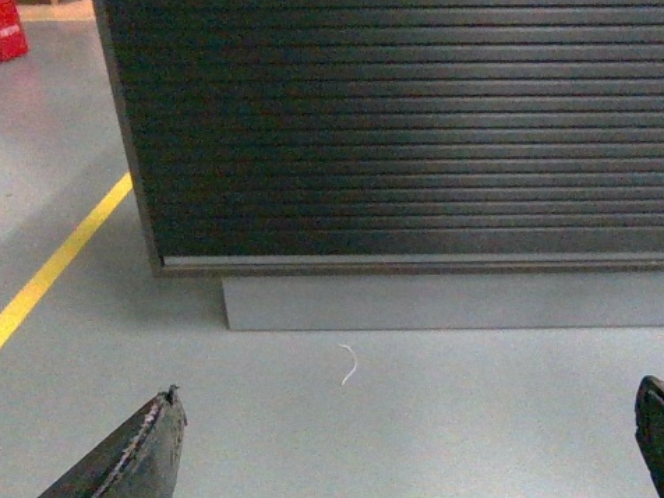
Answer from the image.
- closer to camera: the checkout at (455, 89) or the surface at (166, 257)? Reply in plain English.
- Between the checkout at (455, 89) and the surface at (166, 257), the one more in the foreground is the checkout at (455, 89).
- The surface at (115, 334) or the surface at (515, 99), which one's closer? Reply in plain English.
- In the comparison between the surface at (515, 99) and the surface at (115, 334), the closer to the camera is the surface at (515, 99).
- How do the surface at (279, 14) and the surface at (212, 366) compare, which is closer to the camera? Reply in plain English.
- The nearer to the camera, of the surface at (279, 14) and the surface at (212, 366), is the surface at (279, 14).
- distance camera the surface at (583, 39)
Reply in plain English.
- Along the camera's viewing axis, the surface at (583, 39) is 73.6 cm out.
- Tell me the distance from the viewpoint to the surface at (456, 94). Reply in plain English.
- The depth of the surface at (456, 94) is 77.3 cm.
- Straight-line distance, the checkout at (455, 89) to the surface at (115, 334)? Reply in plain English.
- The surface at (115, 334) lies at a distance from the checkout at (455, 89) of about 74.8 cm.
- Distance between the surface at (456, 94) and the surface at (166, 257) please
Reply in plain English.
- The distance of the surface at (456, 94) from the surface at (166, 257) is about 50.6 cm.
